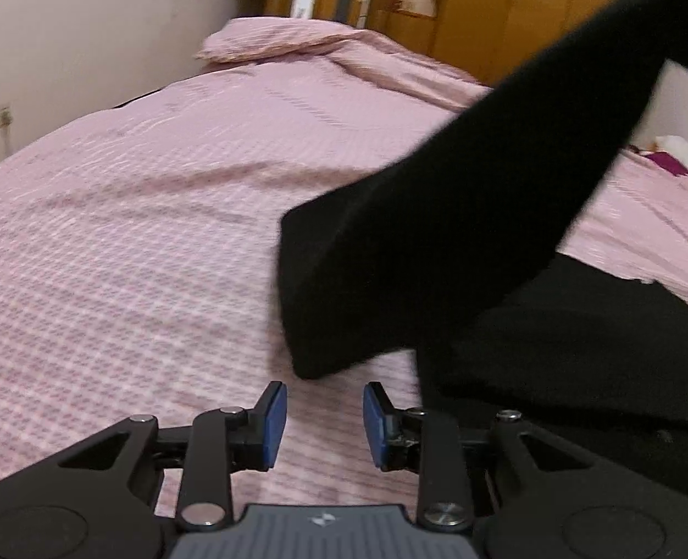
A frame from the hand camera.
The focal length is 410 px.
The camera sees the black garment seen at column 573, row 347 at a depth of 29 cm.
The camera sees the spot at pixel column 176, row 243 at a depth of 29 cm.
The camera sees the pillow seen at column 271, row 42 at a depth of 89 cm.
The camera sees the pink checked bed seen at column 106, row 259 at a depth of 26 cm.
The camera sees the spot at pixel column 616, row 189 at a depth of 78 cm.
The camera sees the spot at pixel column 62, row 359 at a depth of 19 cm.
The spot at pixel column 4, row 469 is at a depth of 13 cm.
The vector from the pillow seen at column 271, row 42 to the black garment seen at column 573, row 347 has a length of 95 cm.
